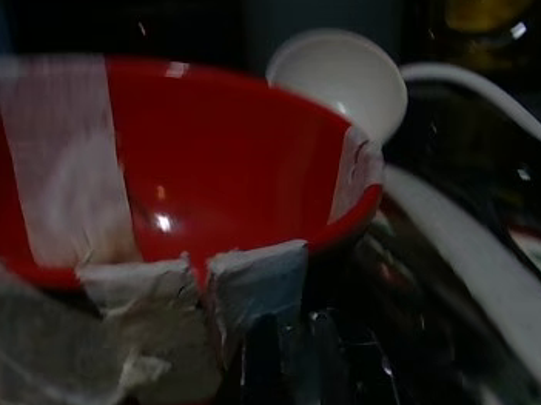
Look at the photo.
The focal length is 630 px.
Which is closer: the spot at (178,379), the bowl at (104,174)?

the spot at (178,379)

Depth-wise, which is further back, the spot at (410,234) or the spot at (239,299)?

the spot at (410,234)

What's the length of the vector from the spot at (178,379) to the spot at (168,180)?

roughly 10 cm

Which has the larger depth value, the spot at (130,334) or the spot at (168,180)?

the spot at (168,180)

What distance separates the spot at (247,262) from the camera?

roughly 10 cm

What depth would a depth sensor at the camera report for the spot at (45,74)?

roughly 18 cm

